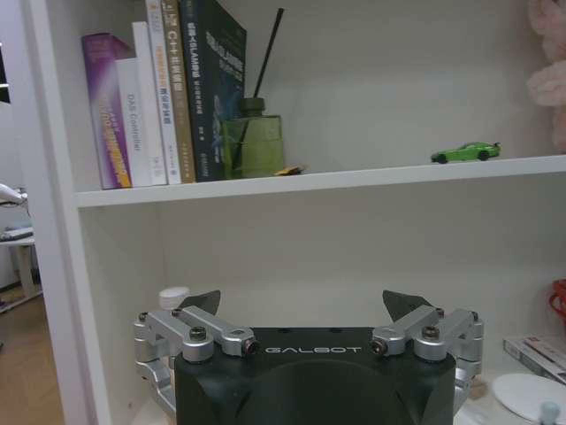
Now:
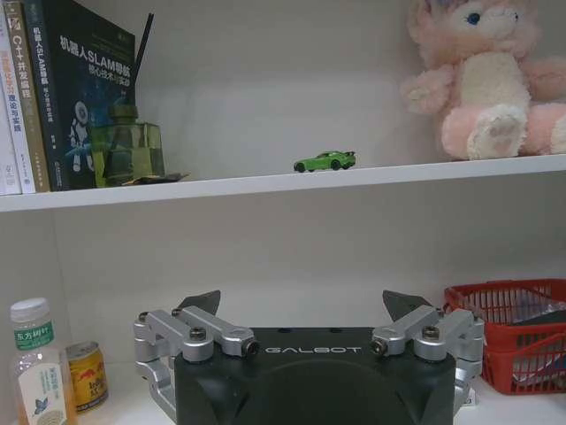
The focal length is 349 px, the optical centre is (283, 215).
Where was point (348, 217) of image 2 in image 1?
[452, 210]
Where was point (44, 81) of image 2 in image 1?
[196, 75]
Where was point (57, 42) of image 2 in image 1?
[205, 36]
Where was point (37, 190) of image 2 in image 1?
[183, 181]
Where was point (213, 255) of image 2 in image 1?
[316, 247]
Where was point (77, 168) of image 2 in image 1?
[217, 160]
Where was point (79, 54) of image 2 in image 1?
[215, 48]
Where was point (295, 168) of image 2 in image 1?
[434, 160]
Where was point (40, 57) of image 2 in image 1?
[193, 51]
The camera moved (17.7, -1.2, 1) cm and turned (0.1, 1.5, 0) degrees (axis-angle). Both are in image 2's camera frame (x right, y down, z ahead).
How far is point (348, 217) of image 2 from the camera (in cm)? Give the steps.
In image 1: (452, 210)
Lens distortion: small
Corrected for the turn = (452, 210) rotated by (-0.1, -1.5, 0) degrees = (441, 211)
Disparity in x = 441 - 348 = 93 px
Pixels from centre = 441 - 283 = 158 px
Depth = (focal length * move right - pixels from centre * move ahead) / disparity = (349 * 17.7 - 158 * 1) / 93 = (6177.3 - 158) / 93 = 6019.3 / 93 = 64.7 cm
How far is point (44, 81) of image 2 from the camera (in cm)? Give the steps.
In image 1: (196, 75)
Lens distortion: small
Corrected for the turn = (196, 75) rotated by (-0.1, -1.5, 0) degrees = (186, 75)
Disparity in x = 186 - 44 = 142 px
Pixels from centre = 186 - 283 = -97 px
Depth = (focal length * move right - pixels from centre * move ahead) / disparity = (349 * 17.7 - (-97) * 1) / 142 = (6177.3 - (-97)) / 142 = 6274.3 / 142 = 44.2 cm
